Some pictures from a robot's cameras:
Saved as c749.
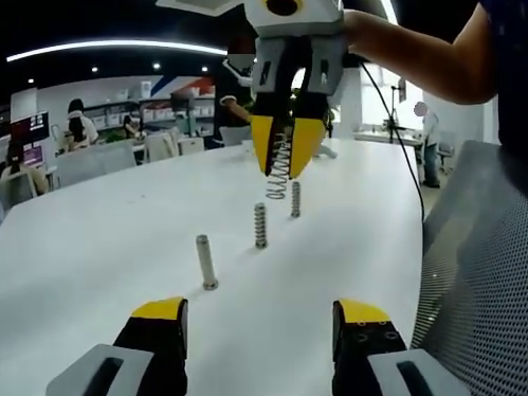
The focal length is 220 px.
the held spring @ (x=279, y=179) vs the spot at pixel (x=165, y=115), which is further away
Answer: The spot at pixel (x=165, y=115)
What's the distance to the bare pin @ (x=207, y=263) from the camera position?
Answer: 0.201 metres
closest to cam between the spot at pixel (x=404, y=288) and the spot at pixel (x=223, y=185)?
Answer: The spot at pixel (x=404, y=288)
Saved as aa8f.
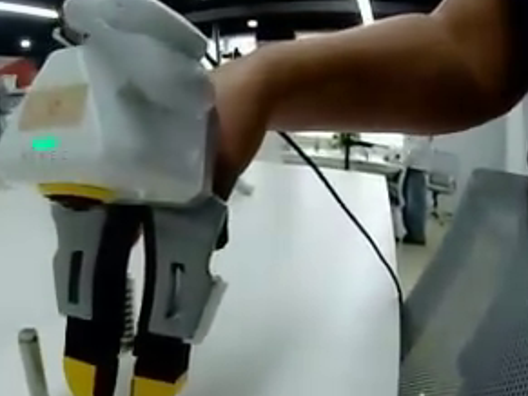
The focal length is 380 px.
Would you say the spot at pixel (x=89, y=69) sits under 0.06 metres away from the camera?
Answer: No
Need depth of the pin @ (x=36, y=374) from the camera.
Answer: 0.161 metres
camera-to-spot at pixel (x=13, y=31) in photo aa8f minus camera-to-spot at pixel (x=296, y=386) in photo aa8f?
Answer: 3.904 metres
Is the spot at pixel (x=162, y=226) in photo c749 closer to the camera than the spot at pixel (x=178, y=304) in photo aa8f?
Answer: No
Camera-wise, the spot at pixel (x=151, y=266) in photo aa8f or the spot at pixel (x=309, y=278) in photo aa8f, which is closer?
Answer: The spot at pixel (x=151, y=266) in photo aa8f
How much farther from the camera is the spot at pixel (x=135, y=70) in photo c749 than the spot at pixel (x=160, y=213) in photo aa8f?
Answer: 3.611 metres
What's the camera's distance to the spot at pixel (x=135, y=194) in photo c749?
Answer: 0.548 metres
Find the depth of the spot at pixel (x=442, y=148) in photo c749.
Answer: 3.519 metres
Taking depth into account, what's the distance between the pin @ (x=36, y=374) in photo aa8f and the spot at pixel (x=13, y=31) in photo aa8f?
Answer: 5.638 metres
